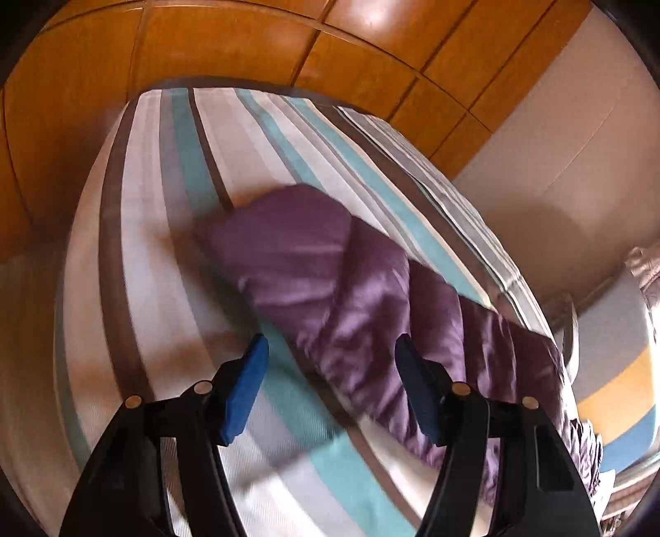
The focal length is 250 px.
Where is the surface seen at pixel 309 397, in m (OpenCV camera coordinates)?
(-0.010, 0.064, 0.122)

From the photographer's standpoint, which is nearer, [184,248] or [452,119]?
[184,248]

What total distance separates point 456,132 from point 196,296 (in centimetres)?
128.4

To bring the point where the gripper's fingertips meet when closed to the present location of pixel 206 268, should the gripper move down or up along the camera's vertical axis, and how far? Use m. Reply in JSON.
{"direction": "up", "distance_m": 0.038}

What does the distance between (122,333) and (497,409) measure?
157 millimetres

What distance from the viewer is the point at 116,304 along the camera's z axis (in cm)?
9.4

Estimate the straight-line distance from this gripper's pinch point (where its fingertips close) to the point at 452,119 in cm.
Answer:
118.1

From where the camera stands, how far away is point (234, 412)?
0.070 m

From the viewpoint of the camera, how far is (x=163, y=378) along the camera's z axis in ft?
0.295

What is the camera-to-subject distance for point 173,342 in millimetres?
101

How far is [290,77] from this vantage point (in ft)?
1.696

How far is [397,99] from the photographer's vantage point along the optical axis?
0.708 meters

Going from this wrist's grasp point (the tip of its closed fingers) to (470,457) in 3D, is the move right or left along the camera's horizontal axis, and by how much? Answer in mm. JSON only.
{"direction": "right", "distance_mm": 36}

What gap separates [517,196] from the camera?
1079mm

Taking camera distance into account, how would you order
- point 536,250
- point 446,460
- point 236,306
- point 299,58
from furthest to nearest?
point 536,250 → point 299,58 → point 236,306 → point 446,460

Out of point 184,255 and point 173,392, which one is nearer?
point 173,392

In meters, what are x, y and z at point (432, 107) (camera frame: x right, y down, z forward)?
(0.405, -0.653, 0.778)

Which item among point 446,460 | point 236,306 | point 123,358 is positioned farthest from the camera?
point 236,306

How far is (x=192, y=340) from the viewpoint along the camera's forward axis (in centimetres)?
10.7

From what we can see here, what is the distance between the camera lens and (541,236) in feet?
3.268

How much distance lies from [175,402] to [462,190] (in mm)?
1675

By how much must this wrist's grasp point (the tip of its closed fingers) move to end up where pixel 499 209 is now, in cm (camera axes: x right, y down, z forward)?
(97.4, -40.5, 105.4)

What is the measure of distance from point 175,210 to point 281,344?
11.0cm

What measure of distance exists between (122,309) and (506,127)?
1.699 meters

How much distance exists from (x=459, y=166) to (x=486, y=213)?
1.059 ft

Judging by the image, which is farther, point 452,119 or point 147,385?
point 452,119

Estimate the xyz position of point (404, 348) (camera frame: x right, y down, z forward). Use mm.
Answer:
(34, 33, 107)
